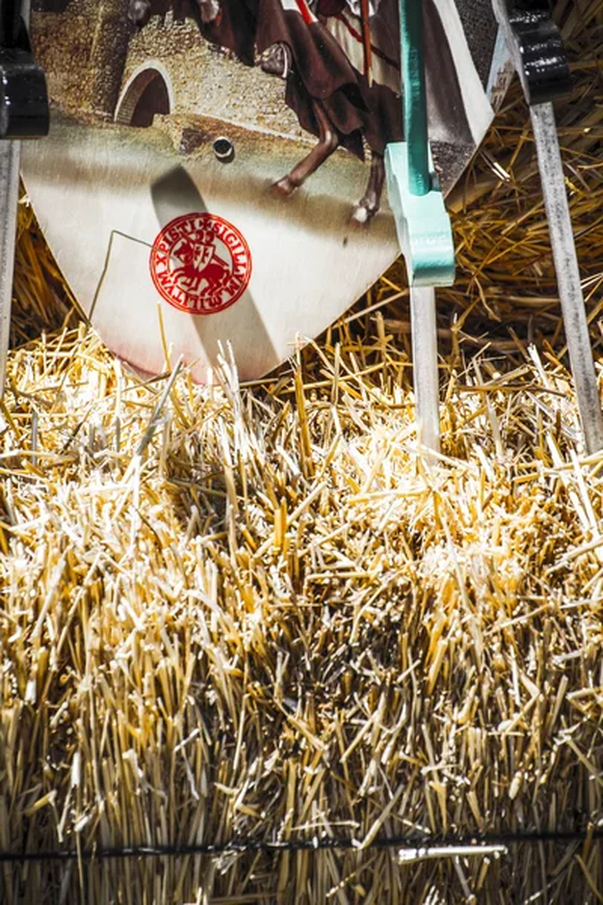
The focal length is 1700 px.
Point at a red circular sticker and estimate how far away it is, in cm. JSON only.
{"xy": [201, 264], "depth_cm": 103.0}
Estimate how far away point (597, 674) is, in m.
0.91
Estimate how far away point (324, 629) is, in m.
0.91
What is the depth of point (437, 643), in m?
0.90
